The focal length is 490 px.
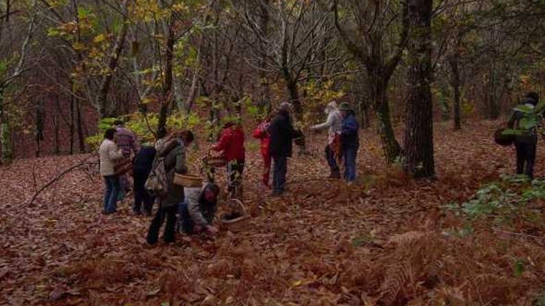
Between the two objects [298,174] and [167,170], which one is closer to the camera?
[167,170]

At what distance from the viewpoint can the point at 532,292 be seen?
4.34 m

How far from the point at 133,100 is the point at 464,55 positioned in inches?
1287

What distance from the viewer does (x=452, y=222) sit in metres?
6.69

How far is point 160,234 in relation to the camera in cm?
798

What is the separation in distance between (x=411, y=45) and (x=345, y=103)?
228 centimetres

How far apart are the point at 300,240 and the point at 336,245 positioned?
0.64 metres

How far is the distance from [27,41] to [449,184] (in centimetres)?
1809

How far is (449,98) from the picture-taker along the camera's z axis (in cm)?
2837

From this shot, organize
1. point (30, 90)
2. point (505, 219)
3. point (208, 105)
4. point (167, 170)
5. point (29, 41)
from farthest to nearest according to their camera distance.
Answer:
point (30, 90) → point (29, 41) → point (208, 105) → point (167, 170) → point (505, 219)

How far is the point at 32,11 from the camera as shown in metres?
18.0

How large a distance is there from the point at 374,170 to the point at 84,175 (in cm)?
1149

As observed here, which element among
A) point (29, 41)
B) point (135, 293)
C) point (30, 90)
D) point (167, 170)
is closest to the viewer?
point (135, 293)

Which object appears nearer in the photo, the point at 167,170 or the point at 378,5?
the point at 167,170

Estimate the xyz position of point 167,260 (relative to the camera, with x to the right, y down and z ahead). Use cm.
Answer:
(-140, 144, 662)

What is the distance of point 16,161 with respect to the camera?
26278 mm

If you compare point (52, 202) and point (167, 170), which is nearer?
point (167, 170)

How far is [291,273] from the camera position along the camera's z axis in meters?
5.65

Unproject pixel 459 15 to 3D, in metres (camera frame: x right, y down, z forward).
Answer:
(4.14, -3.04, 10.98)

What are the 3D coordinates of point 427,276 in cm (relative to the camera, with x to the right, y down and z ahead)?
(158, 126, 504)

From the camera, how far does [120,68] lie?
42.3 feet

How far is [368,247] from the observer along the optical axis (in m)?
6.27

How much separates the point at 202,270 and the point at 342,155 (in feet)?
18.3
